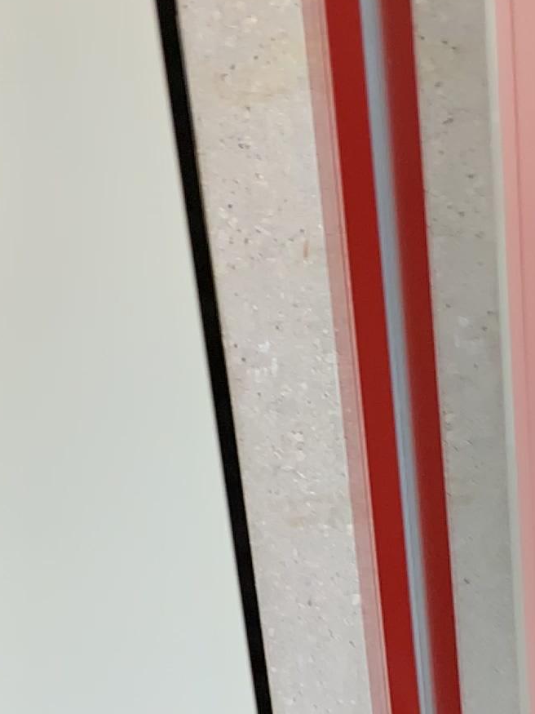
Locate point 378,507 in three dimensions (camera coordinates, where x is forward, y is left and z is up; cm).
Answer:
(81, -7, -9)

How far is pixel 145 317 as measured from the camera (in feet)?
3.46

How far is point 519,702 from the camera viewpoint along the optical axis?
0.55 m

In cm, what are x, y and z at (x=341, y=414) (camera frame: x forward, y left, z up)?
(90, -5, -4)

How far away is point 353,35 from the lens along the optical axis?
744 millimetres

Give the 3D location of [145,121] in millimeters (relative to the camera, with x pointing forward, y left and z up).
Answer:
(1022, 92, 178)

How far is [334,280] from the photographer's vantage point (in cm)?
86

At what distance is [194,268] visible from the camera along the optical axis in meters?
1.04

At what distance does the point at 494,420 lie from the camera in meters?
0.94

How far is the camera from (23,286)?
3.43 feet

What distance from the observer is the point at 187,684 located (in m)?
1.14

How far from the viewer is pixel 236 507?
113 centimetres
